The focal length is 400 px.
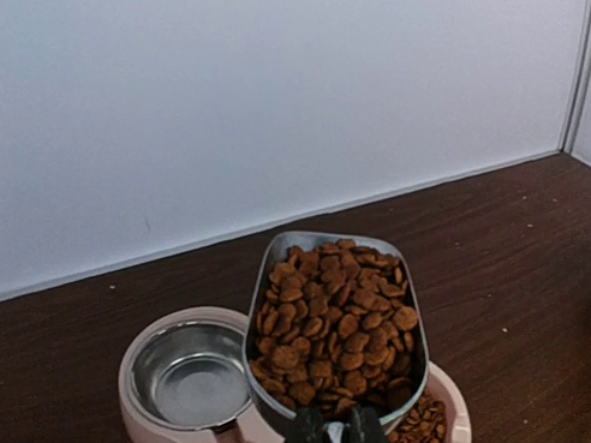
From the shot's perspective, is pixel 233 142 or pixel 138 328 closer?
pixel 138 328

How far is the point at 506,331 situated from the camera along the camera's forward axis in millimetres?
379

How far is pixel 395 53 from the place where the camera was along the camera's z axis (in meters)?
0.531

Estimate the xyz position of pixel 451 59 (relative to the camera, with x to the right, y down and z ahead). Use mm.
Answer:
(241, -256, 568)

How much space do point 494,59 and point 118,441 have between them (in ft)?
2.455

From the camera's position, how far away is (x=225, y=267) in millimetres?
497

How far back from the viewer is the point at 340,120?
55.4 cm

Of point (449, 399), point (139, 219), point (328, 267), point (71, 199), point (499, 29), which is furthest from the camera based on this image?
point (499, 29)

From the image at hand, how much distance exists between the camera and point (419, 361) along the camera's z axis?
113 millimetres

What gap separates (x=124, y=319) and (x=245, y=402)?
192 mm

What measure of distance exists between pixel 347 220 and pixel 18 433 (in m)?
0.488

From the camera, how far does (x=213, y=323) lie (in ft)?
1.177

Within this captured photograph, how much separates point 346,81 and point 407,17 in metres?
0.133

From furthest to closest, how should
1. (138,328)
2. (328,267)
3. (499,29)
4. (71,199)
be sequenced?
(499,29) > (71,199) > (138,328) > (328,267)

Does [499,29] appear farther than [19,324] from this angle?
Yes

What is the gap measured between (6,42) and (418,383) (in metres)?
0.496

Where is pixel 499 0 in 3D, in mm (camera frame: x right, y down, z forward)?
(331, -370, 543)

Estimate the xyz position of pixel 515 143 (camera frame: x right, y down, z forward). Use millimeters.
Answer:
(440, -158, 716)

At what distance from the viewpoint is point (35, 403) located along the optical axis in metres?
0.326

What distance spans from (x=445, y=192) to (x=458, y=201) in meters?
0.031

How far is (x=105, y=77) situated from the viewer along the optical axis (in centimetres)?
41.2

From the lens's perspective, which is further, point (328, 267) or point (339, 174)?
point (339, 174)

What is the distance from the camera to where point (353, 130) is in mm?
570
